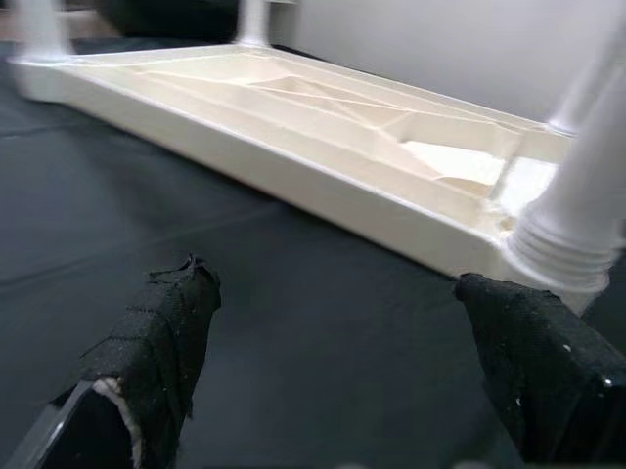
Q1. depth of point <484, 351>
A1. 88 millimetres

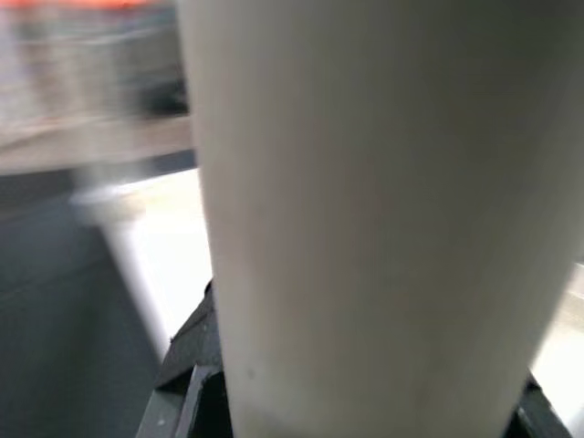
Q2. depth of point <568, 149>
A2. 40 millimetres

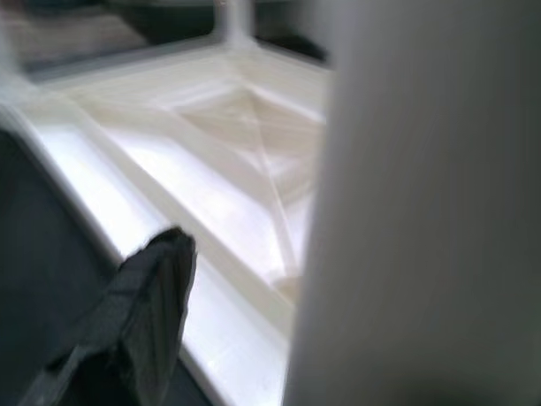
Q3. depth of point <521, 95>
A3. 37 millimetres

